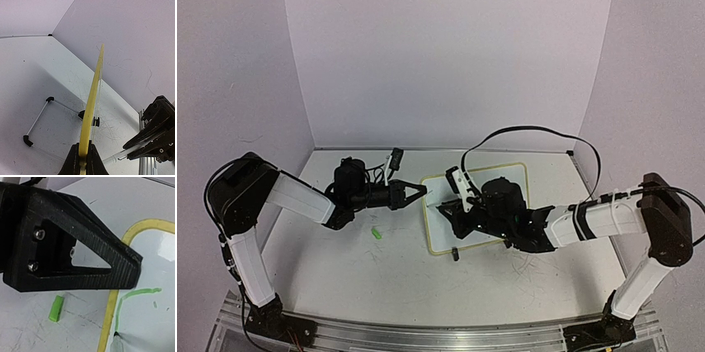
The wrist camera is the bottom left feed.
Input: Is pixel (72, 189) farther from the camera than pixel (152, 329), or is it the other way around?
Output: Pixel (72, 189).
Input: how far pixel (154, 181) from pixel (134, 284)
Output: About 55.4 cm.
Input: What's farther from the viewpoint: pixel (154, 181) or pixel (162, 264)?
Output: Pixel (154, 181).
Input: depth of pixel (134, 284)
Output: About 12.7 cm.
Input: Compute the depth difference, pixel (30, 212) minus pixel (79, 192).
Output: About -49.3 cm.
